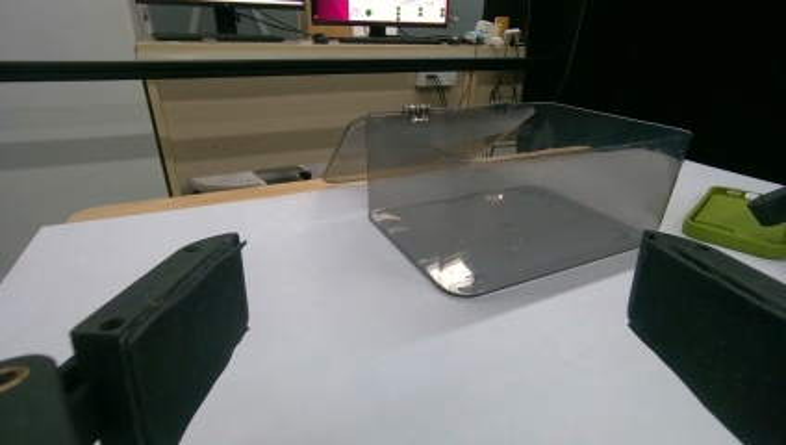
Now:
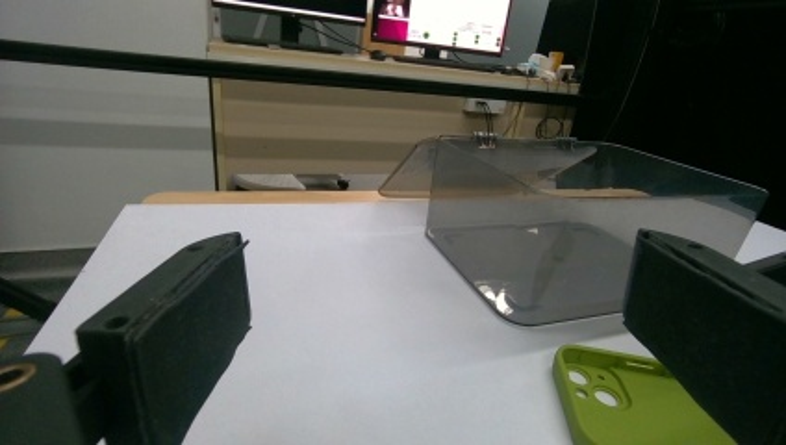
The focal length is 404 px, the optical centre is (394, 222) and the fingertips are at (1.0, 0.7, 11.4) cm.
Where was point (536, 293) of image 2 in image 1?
[476, 263]
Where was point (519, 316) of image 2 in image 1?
[464, 288]
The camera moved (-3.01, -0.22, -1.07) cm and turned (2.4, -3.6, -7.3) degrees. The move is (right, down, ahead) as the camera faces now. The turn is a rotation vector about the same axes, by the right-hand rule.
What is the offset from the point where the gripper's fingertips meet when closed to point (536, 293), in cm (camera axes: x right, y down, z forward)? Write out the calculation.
Match in image 1: (476, 263)
Lens distortion: small
With the camera's turn undone = (476, 263) rotated by (-2.4, 3.6, 7.3) degrees = (496, 293)
Disparity in x = 496 − 536 = -40 px
Pixels from centre = 496 − 394 = 102 px
Depth = (focal length × move right − pixels from centre × move ahead) / disparity = (404 × (-3.01) − 102 × (-1.07)) / (-40) = (-1216.04 − (-109.14)) / (-40) = -1106.9 / (-40) = 27.7 cm
Right of the camera = (x − centre x) × depth / focal length = (536 − 394) × 27.7 / 404 = 9.7 cm
Down from the camera = (y − centre y) × depth / focal length = (293 − 222) × 27.7 / 404 = 4.9 cm
From the fingertips = (right, down, depth) − fingertips = (9.7, 4.9, 27.7) − (1.0, 0.7, 11.4) = (8.7, 4.2, 16.3) cm
Between the fingers? no
